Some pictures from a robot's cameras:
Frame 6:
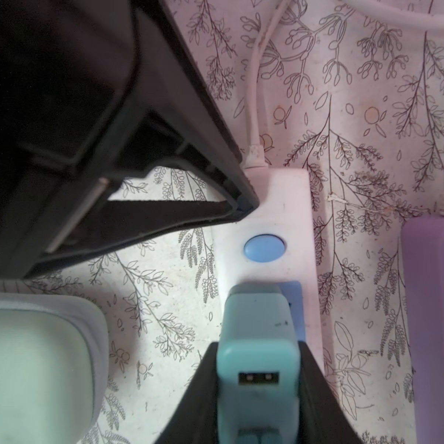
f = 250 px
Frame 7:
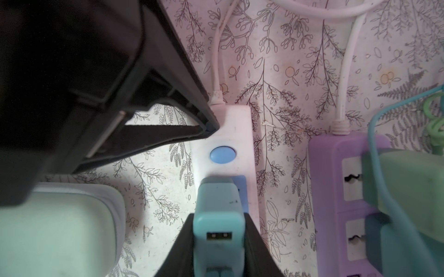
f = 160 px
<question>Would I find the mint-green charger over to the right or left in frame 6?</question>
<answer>left</answer>
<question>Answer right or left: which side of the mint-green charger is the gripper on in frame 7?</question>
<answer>right</answer>
